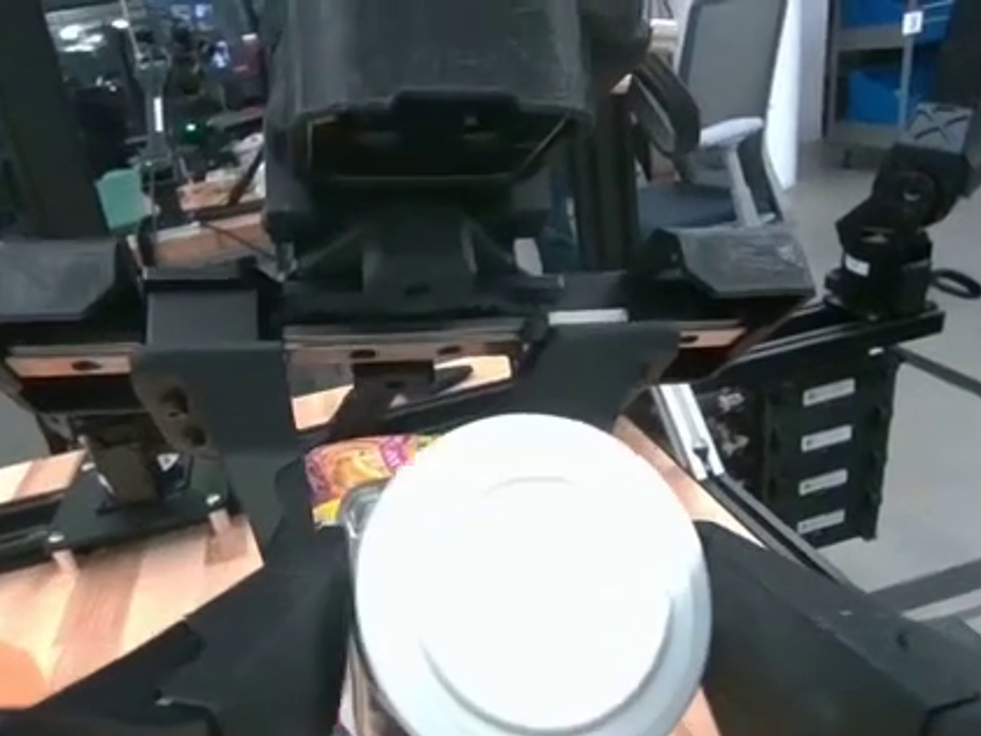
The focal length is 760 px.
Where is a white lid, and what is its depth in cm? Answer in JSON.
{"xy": [527, 592], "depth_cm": 9.1}
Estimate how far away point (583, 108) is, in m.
0.126
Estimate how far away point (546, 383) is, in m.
0.170
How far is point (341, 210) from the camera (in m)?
0.161
